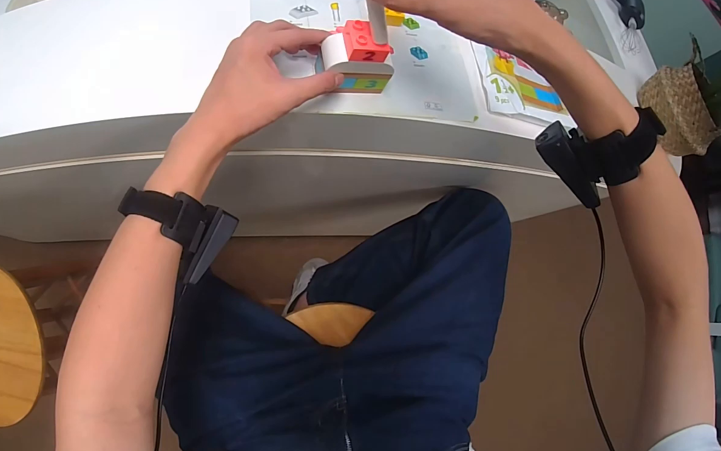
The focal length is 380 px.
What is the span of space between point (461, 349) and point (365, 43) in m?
0.383

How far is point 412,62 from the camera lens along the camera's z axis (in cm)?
37.9

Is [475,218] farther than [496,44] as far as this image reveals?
Yes

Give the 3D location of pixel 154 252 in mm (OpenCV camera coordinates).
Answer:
(-138, 17, 225)

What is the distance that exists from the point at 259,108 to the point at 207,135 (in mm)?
45

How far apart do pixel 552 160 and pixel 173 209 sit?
28.7 centimetres

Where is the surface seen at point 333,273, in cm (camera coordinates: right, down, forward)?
(-5.3, 9.4, 72.7)

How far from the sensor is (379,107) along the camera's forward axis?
0.357 meters

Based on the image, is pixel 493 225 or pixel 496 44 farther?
pixel 493 225

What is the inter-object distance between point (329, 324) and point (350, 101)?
1.018 ft

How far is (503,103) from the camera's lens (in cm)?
39.6

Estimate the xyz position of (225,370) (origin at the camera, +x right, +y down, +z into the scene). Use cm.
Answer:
(-15.7, 17.4, 40.0)

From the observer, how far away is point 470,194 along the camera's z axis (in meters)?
0.616

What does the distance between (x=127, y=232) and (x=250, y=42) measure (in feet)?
0.572

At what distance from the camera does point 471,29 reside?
0.207 meters

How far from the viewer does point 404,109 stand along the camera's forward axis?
36.5 cm

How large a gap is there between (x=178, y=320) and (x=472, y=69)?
19.62 inches

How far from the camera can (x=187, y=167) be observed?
0.249 metres

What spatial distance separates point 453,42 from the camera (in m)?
0.403

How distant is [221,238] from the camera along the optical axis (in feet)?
0.972
